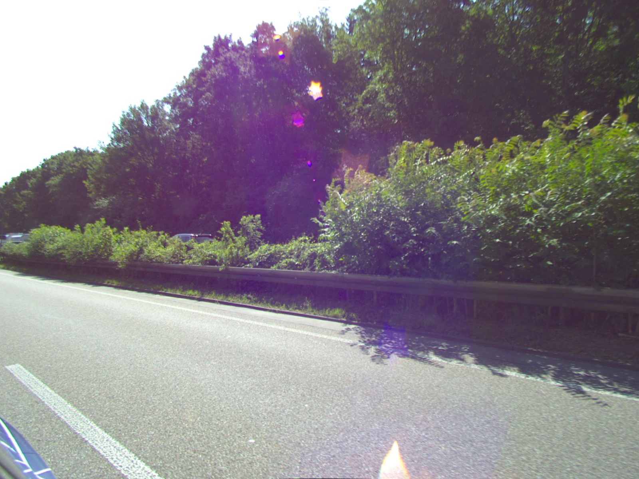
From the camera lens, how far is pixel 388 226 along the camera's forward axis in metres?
7.65

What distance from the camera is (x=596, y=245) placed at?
532 cm

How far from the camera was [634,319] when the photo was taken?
506 cm

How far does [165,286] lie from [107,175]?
4528 centimetres

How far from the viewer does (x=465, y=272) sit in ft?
21.2

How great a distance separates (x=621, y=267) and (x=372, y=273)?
12.8 feet

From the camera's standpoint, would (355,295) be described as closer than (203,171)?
Yes

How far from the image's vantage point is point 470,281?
20.5 feet

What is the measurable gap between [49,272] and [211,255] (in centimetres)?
1441

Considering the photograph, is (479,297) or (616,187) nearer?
(616,187)

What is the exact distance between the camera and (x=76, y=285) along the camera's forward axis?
51.3 feet

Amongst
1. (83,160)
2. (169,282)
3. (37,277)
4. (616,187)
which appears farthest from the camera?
(83,160)

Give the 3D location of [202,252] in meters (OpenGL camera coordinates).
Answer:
(-3.42, -0.36, -11.73)

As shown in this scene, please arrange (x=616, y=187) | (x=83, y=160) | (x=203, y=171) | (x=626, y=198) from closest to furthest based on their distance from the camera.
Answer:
(x=616, y=187) < (x=626, y=198) < (x=203, y=171) < (x=83, y=160)

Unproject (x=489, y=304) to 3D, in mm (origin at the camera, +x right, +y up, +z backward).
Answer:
(2668, -987, -6195)

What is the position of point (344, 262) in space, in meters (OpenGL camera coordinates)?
(0.56, -0.50, -8.68)

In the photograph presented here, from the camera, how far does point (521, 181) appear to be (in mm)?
7477

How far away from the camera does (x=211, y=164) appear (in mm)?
43922

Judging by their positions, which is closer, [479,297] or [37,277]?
[479,297]

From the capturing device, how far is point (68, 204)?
72491mm

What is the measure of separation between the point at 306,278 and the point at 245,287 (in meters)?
2.96

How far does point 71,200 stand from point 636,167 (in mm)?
79132

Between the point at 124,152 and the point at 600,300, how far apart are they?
58.3 meters
